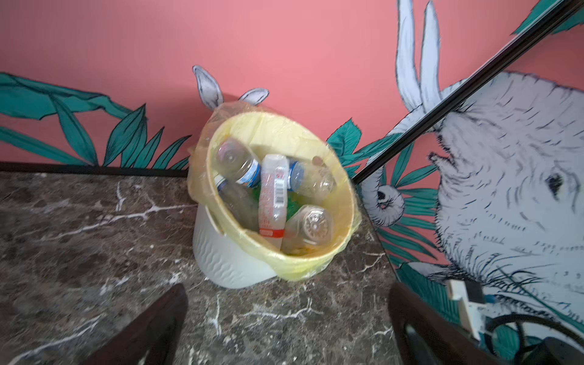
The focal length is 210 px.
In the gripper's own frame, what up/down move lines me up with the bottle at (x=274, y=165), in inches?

The gripper should go 2.7 in down.

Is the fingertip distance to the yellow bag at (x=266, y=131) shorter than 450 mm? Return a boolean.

True

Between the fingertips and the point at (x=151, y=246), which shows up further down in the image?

The fingertips are further down in the image.

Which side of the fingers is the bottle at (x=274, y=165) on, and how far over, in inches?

My estimate is 0.7 in left.

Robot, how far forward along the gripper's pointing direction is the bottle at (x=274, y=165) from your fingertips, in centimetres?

It's 29.3 cm.

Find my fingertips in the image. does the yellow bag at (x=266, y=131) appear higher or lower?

In the image, the yellow bag at (x=266, y=131) appears higher than the fingertips.

